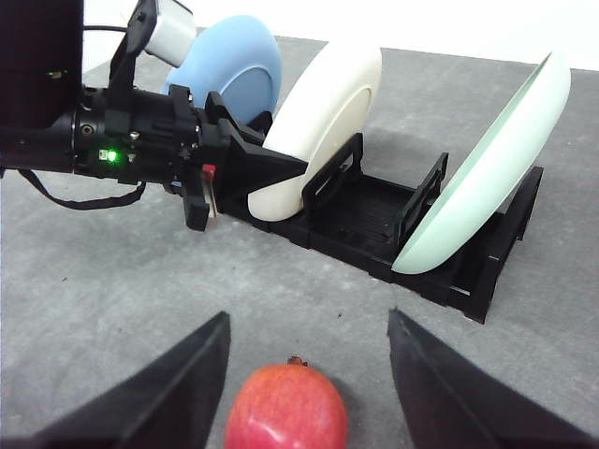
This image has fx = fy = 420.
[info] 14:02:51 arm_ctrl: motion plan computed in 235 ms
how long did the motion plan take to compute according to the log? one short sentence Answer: it took 235 ms.
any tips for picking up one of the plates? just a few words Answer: gently, by the rim
depth of the point at (485, 352) relative to the point at (81, 412), how much more
Measure in cm. Use a full sentence. Answer: Behind the point at (81, 412), at a greater camera distance, sits the point at (485, 352), by 25.5 centimeters.
Estimate how far from the lens the point at (103, 388) is. Measure in cm. Use a full sentence. Answer: The camera is separated from the point at (103, 388) by 35.2 centimeters.
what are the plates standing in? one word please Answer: rack
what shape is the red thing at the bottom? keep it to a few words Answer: roundish, like a ball
The pomegranate seen at (285, 407) — depth, in cm? Use a full sentence. Answer: Looking through the camera, the pomegranate seen at (285, 407) is about 24.7 centimeters away.
Which lies at a shorter distance from the camera: the point at (264, 309) or the point at (178, 213)? Use a full sentence. Answer: For the point at (264, 309) versus the point at (178, 213), closer to the camera is the point at (264, 309).
